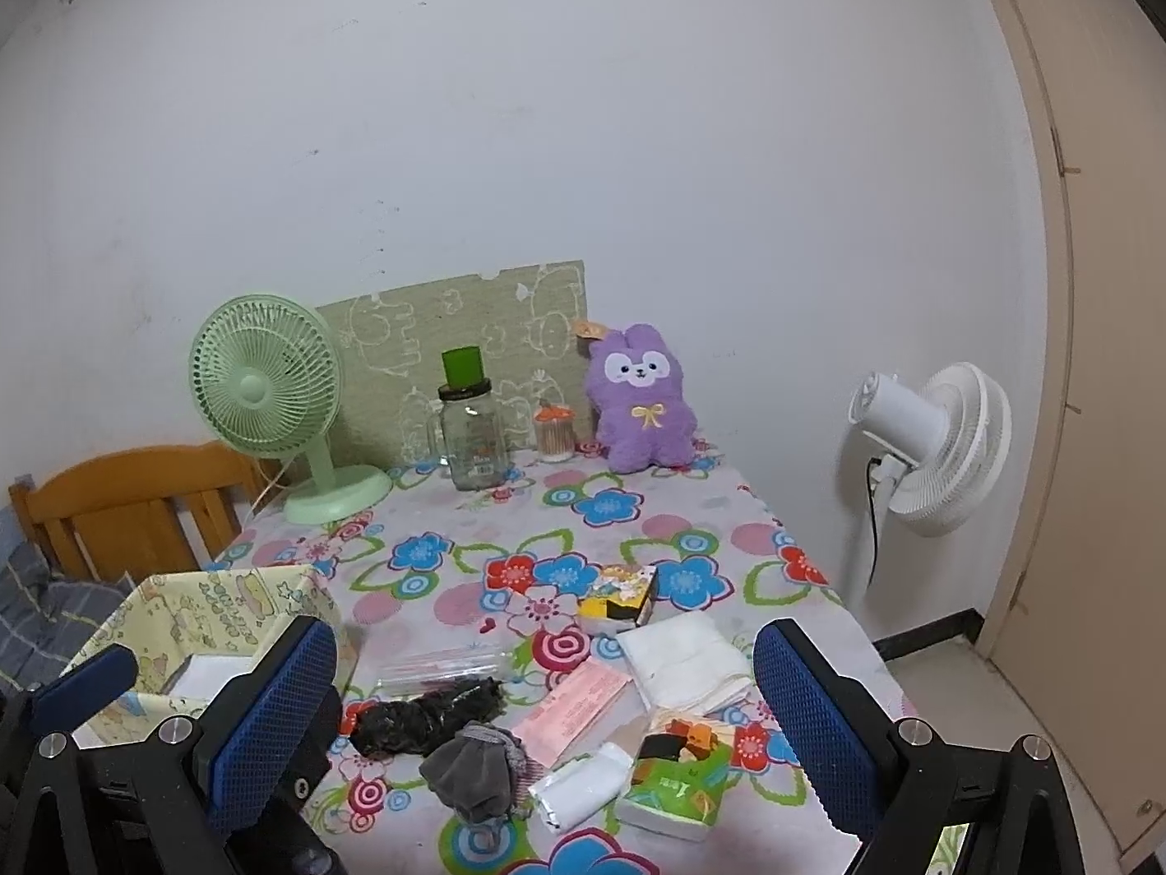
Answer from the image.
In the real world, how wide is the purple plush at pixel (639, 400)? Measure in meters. Close to 0.127 meters.
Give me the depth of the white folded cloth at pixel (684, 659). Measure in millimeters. Its depth is about 316 millimeters.
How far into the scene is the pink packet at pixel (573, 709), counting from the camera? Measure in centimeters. It's roughly 31.1 centimeters from the lens.
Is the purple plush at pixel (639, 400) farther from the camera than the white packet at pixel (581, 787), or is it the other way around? The purple plush is the farther one.
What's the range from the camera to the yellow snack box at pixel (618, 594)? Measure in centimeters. I'd say 39.9 centimeters.
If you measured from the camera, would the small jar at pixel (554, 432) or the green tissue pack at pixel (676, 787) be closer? I'd say the green tissue pack.
